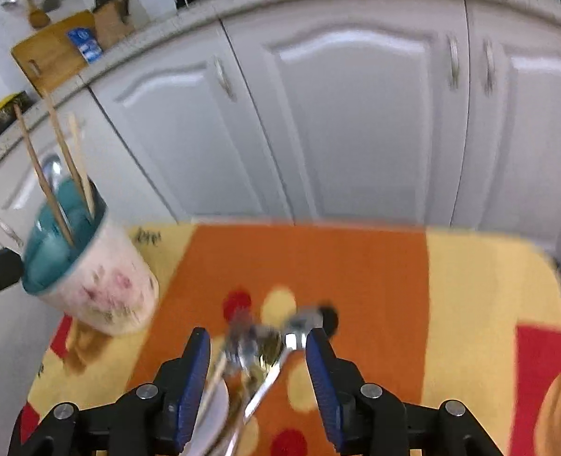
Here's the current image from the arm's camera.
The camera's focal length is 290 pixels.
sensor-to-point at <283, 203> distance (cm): 81
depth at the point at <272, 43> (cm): 46
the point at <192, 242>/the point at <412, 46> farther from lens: point at <412, 46>
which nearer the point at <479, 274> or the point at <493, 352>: point at <493, 352>
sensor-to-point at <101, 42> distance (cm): 77
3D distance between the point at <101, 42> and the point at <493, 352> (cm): 132
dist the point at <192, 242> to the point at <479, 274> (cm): 31
